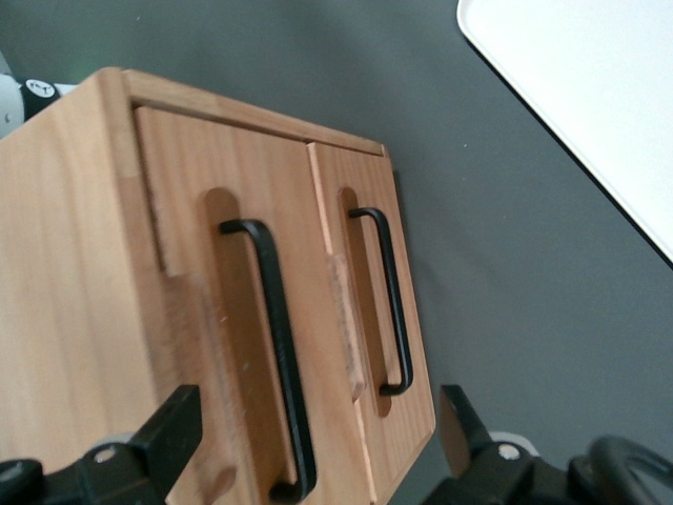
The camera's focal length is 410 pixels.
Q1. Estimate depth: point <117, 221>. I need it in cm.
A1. 18.8 cm.

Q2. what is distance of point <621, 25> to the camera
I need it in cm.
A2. 35.0 cm.

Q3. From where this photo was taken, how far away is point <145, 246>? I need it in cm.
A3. 19.5 cm.

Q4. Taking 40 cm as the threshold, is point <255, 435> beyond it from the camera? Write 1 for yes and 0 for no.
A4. 0

